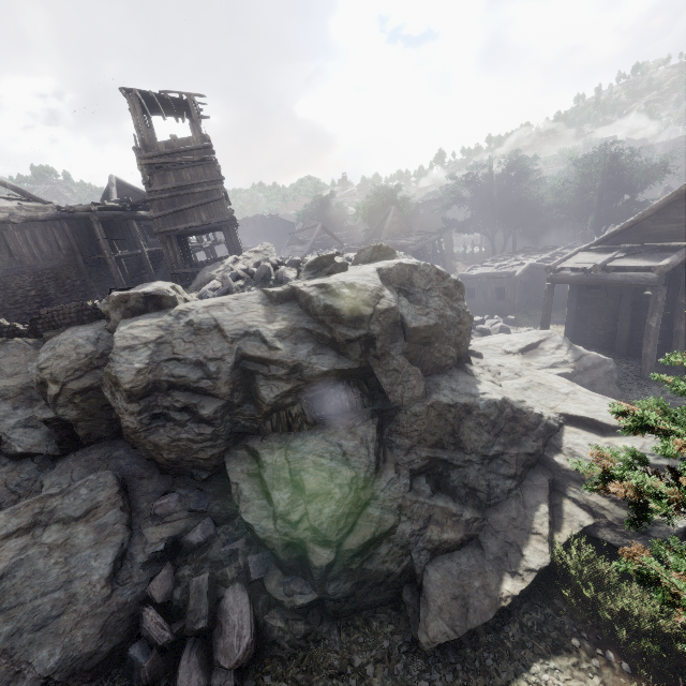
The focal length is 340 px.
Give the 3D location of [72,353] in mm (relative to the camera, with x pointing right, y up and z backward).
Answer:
(-7847, -295, -9945)

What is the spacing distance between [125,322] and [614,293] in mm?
20613

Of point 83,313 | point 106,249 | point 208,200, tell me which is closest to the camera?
point 83,313

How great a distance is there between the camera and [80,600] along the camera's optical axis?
23.1 feet

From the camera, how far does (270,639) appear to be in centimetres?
688

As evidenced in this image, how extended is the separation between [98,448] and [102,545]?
10.5ft

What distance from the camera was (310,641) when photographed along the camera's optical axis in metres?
6.92

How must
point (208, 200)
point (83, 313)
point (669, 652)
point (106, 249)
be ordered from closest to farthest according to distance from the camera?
point (669, 652) < point (83, 313) < point (208, 200) < point (106, 249)

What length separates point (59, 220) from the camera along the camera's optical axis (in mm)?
19094

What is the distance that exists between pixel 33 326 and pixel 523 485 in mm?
17291

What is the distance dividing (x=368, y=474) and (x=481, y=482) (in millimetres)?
2986

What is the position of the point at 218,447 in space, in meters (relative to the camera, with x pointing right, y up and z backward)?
(-3.17, -2.65, -8.70)

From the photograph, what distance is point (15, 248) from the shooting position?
55.7 feet

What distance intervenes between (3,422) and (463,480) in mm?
13982

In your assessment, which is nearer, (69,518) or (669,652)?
(669,652)

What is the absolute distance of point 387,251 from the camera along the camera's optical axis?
11.8 metres

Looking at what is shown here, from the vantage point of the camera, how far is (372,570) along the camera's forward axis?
7227 mm

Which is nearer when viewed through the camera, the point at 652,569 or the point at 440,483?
the point at 652,569

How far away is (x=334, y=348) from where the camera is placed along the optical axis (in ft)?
30.2

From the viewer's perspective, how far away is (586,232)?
139 ft

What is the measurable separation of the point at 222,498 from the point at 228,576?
1.93 meters

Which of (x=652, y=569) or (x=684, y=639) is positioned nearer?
(x=652, y=569)

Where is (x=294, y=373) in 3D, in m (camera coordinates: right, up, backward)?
(-1.24, -0.78, -8.73)
